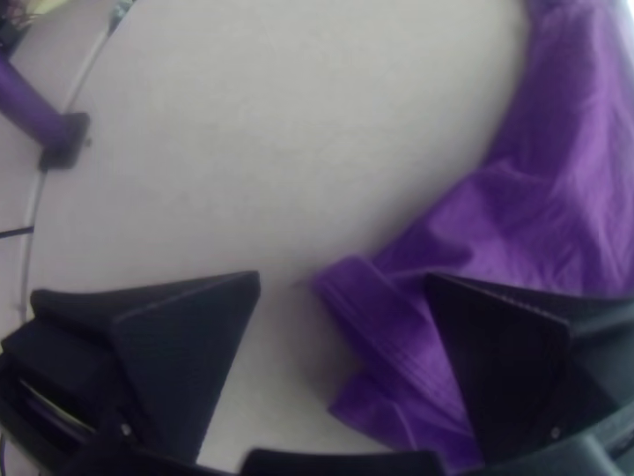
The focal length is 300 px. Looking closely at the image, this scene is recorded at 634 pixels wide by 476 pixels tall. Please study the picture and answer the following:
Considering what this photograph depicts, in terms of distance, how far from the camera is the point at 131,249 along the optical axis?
0.156 metres

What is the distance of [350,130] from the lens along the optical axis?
0.168m

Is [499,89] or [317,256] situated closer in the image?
[317,256]

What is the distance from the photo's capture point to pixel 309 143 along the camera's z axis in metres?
0.167

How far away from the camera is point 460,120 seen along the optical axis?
17.1 centimetres

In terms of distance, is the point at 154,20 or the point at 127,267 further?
the point at 154,20

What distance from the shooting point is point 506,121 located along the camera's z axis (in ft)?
0.552

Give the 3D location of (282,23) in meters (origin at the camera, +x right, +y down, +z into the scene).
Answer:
(-0.030, -0.160, 0.186)

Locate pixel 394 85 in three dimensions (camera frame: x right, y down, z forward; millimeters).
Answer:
(50, -99, 175)

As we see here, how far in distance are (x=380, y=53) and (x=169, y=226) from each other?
0.179m

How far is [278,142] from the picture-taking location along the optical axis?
0.167m

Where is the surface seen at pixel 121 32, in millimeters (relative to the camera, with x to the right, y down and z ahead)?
(-193, -183, 191)

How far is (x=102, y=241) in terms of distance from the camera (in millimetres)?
156

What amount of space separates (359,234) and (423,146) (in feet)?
0.221

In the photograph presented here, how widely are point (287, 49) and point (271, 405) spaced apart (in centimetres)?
22.2

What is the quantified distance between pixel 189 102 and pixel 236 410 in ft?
0.614

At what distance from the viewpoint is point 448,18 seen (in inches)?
7.55

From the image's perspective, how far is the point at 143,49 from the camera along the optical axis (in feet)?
0.605

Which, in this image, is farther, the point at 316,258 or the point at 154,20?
the point at 154,20

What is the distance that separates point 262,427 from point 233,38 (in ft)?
0.837

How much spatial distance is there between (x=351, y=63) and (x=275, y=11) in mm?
85
